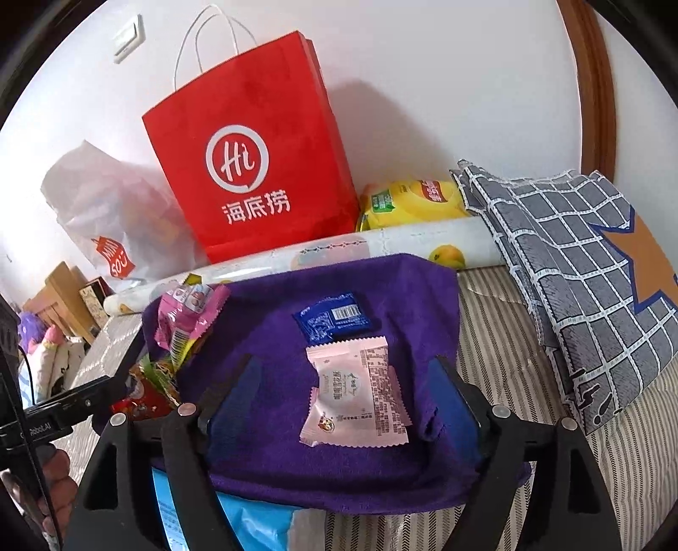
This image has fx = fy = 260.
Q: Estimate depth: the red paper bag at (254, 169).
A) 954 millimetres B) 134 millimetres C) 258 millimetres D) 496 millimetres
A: C) 258 millimetres
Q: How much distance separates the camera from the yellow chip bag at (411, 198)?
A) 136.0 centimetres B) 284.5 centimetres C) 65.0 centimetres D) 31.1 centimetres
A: D) 31.1 centimetres
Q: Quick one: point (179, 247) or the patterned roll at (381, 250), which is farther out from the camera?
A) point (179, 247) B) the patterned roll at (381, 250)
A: A) point (179, 247)
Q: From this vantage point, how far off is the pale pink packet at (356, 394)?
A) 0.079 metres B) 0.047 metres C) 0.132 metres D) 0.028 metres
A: C) 0.132 metres
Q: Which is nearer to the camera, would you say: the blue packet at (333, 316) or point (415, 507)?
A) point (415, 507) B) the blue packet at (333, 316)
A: A) point (415, 507)
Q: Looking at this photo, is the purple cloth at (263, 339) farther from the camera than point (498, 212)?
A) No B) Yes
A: B) Yes
